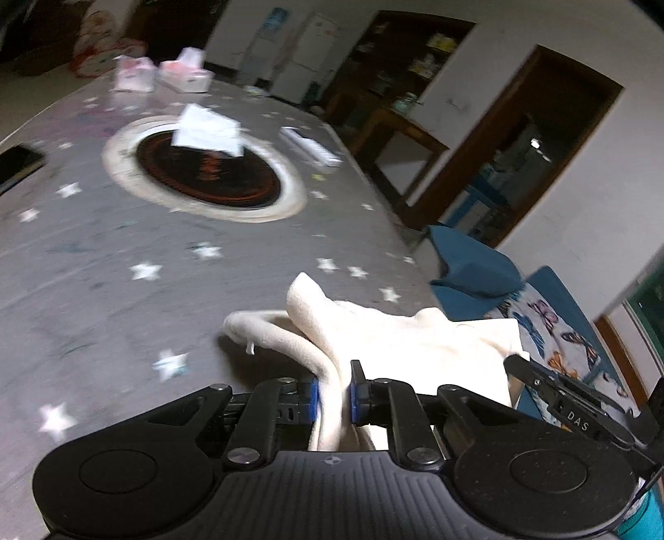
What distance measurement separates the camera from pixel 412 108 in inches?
94.08

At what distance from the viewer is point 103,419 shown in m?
0.136

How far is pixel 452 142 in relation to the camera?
2.194 m

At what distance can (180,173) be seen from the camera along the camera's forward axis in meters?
0.344

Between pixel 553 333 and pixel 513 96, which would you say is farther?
pixel 513 96

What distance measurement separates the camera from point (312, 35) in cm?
309.7

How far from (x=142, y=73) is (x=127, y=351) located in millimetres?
609

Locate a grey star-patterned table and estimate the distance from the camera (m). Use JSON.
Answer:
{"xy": [103, 258], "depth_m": 0.206}

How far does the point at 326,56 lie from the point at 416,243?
379.5cm

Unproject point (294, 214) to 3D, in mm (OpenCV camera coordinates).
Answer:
(-54, -105, 409)

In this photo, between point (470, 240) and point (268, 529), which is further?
point (470, 240)

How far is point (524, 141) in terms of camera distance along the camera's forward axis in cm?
288.4

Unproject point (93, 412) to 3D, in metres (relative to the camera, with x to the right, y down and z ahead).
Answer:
(-0.147, 0.073, 0.134)

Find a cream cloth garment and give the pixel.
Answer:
(414, 344)

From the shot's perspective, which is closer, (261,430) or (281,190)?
(261,430)

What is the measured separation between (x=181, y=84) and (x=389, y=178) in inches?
99.59

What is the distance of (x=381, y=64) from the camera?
3218 mm

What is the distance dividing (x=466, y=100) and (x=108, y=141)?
266.8cm

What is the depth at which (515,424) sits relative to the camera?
6.3cm

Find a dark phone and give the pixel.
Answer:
(17,164)
